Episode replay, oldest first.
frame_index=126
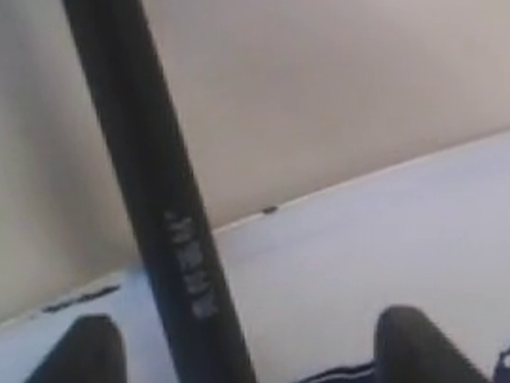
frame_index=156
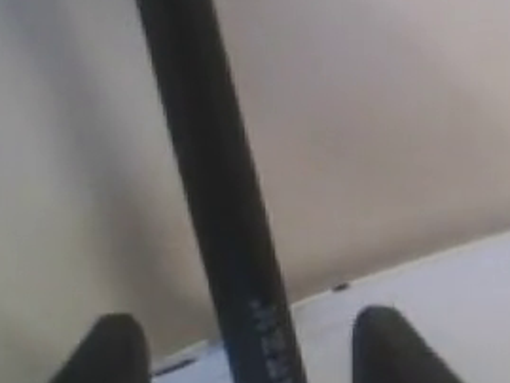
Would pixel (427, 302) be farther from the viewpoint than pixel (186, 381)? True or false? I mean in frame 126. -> True.
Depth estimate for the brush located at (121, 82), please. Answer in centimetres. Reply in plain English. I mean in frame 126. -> It's 12.6 centimeters away.
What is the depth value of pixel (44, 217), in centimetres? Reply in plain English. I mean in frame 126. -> Close to 14.9 centimeters.
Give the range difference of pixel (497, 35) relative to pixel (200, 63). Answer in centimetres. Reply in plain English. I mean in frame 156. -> It's 4.6 centimeters farther away.
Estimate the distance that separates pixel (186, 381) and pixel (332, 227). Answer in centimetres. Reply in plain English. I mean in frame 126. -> About 3.9 centimeters apart.
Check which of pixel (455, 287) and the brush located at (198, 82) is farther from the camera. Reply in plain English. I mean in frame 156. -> Pixel (455, 287) is the more distant one.
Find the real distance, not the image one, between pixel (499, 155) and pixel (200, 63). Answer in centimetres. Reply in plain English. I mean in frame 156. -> Just about 7.2 centimeters.
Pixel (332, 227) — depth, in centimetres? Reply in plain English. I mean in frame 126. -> About 16.3 centimeters.
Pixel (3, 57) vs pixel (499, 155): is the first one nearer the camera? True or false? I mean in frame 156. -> True.
